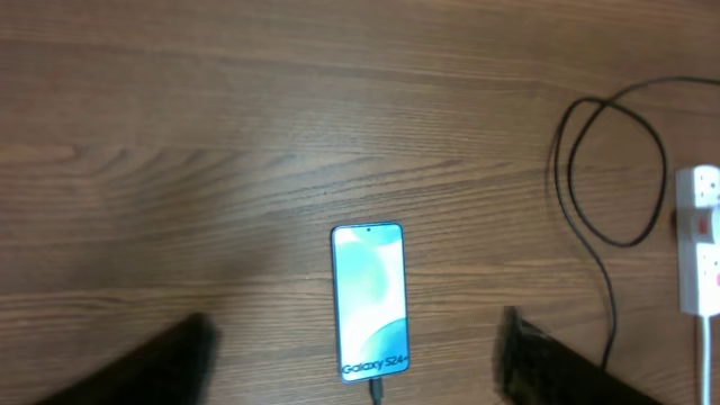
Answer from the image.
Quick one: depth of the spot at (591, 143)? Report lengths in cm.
47.5 cm.
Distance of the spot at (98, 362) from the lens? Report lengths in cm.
31.1 cm.
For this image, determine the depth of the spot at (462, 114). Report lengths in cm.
41.9 cm.
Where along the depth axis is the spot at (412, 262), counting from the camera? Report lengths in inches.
15.7 in.
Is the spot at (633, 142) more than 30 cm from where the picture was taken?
Yes.
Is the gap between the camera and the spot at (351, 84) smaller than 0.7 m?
Yes.
